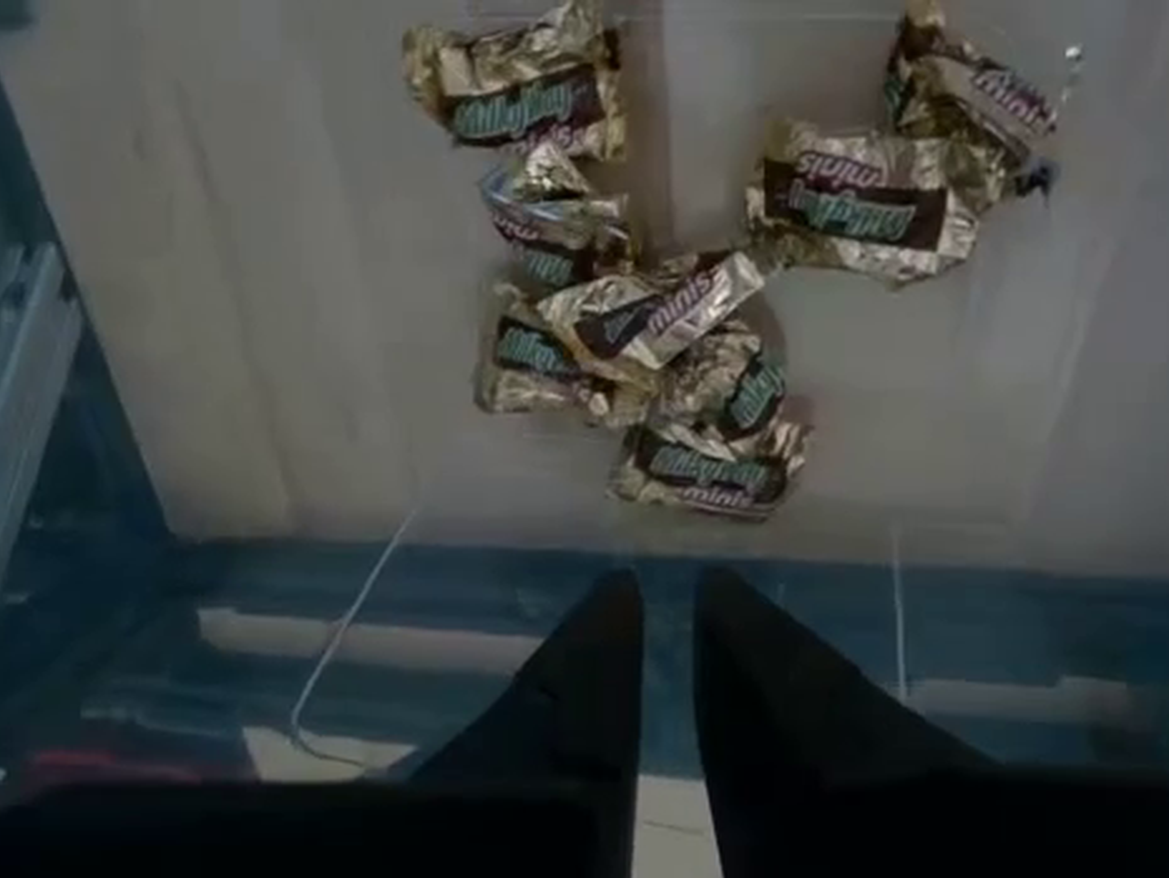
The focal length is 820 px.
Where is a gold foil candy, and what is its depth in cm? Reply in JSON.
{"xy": [667, 476], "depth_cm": 22.1}
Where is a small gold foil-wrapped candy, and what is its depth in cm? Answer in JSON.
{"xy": [559, 222], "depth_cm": 19.3}
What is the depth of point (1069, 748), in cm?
21.6
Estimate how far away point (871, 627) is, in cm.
23.2
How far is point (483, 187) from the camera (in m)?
0.195
